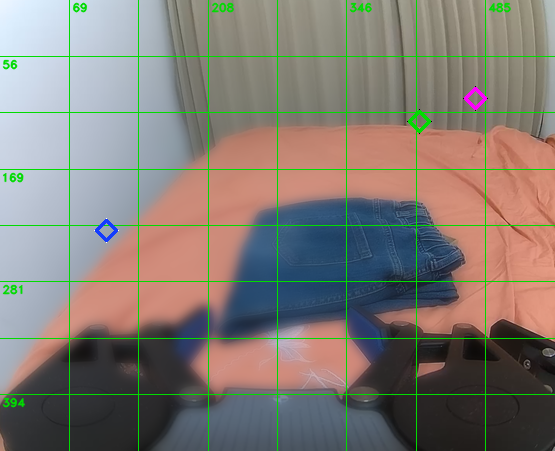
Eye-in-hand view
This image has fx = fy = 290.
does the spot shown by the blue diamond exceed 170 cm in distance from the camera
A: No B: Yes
A
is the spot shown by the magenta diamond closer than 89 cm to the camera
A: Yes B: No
B
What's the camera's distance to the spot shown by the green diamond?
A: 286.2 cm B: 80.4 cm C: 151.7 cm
C
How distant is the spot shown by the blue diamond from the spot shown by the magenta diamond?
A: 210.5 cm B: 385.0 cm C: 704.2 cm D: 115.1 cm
A
